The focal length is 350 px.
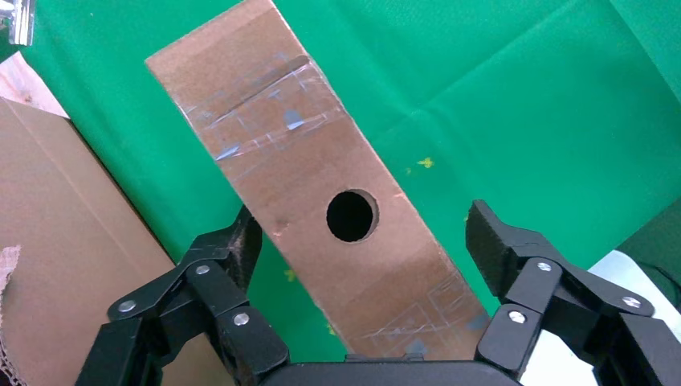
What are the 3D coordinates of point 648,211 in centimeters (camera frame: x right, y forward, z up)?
(36.3, 40.9, -1.7)

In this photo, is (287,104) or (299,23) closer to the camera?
(287,104)

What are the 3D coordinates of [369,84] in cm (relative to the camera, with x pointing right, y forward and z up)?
(2.9, 36.6, 11.9)

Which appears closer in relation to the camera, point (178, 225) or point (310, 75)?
point (310, 75)

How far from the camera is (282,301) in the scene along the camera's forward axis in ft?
1.21

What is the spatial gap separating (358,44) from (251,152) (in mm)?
275

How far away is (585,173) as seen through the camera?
39.6 centimetres

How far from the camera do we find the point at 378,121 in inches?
14.54

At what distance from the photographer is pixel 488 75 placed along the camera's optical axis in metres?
0.38

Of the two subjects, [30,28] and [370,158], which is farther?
[30,28]

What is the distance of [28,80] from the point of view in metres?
0.32

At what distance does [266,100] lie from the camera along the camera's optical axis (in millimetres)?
132

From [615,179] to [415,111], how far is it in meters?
0.25

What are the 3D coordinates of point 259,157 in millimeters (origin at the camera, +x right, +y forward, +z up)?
(-31, 132, 15)

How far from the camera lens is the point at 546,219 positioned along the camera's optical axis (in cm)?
39.6

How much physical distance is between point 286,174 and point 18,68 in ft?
1.15

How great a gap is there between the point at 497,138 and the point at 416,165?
96mm

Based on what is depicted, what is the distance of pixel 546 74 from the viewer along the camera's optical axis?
38.4 cm

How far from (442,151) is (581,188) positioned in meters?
0.17

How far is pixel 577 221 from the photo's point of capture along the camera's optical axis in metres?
0.40

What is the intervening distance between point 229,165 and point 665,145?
0.50 m
